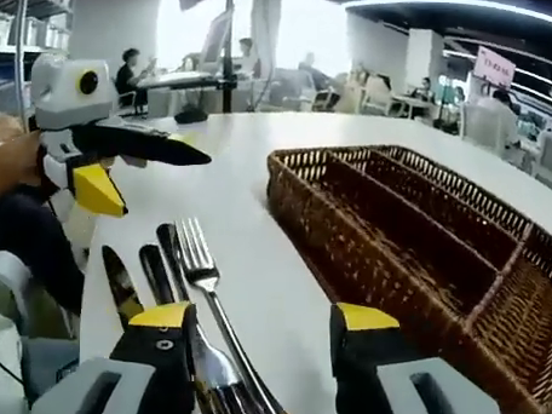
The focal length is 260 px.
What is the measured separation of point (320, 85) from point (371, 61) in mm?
1818

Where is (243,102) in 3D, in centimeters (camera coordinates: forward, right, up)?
(232.5, -30.1, 101.3)

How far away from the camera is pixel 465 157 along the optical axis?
1.959 ft

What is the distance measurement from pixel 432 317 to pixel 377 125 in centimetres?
79.5

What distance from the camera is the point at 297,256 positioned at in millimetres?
215

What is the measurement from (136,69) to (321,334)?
3707mm

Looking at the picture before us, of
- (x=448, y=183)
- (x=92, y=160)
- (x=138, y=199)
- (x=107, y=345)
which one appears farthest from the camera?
(x=448, y=183)

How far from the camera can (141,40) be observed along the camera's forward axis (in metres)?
2.993

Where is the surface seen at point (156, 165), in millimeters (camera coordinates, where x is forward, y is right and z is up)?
(351, -178, 62)

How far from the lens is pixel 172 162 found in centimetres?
23.1

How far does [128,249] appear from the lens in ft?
0.634

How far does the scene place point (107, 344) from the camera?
0.116m

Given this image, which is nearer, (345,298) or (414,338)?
(414,338)

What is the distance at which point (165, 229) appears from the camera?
0.734 feet

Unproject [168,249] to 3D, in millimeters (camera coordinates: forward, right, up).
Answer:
(201, -89, -37)

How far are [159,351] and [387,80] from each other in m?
3.678

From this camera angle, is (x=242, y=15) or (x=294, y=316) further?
(x=242, y=15)

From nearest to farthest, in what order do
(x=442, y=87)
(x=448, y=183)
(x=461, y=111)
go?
(x=448, y=183)
(x=461, y=111)
(x=442, y=87)

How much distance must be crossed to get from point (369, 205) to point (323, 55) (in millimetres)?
4786

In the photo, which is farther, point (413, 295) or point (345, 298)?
point (345, 298)

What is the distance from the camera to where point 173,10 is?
292.0 cm

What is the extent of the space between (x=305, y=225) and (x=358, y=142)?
0.411 meters

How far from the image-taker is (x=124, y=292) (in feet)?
0.503
